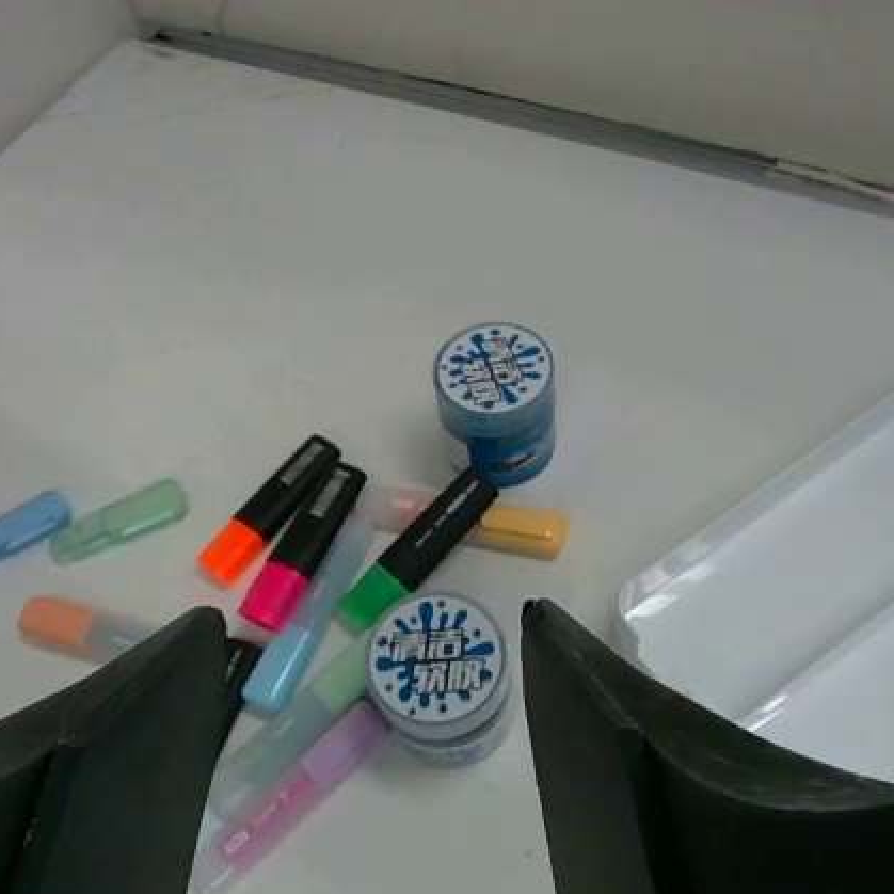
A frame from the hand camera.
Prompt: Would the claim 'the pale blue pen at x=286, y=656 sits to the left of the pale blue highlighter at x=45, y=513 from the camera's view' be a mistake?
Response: Yes

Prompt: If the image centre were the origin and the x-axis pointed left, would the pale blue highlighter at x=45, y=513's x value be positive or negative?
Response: Positive

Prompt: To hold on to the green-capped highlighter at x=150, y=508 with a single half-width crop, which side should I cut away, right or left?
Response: Right

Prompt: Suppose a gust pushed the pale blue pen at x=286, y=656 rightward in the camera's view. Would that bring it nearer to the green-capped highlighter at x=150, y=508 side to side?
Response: No

